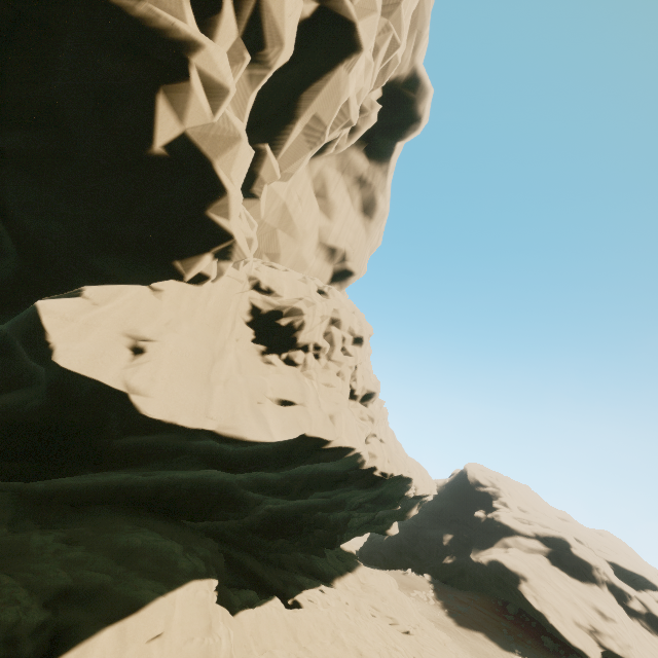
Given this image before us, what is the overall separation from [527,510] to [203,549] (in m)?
61.0

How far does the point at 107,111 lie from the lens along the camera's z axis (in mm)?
8344

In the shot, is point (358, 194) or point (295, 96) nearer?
point (295, 96)

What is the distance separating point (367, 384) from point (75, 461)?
10801mm

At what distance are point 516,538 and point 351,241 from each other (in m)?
51.4

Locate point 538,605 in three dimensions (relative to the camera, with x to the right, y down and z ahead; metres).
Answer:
(23.75, 31.33, 37.34)

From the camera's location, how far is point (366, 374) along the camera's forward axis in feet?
50.7

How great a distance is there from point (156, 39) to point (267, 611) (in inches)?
746

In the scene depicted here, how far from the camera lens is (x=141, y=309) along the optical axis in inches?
343

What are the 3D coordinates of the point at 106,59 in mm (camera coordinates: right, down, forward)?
(-5349, -6486, 7906)

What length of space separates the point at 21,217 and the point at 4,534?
958 cm

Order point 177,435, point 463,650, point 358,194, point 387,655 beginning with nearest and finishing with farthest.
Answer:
point 177,435
point 387,655
point 358,194
point 463,650

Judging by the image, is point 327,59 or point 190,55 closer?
point 190,55

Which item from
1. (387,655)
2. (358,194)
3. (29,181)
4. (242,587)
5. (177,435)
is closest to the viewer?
(177,435)

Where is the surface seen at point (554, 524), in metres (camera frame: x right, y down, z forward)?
(35.00, 30.38, 51.03)

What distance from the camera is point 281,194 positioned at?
1831 cm

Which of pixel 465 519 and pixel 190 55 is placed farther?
pixel 465 519

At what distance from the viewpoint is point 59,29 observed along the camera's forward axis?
24.9 ft

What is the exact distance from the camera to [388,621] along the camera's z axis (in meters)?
20.2

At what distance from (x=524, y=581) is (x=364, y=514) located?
34503 millimetres

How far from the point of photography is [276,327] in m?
13.2

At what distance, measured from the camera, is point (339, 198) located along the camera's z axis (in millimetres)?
24609

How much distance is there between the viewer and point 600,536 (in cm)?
5750
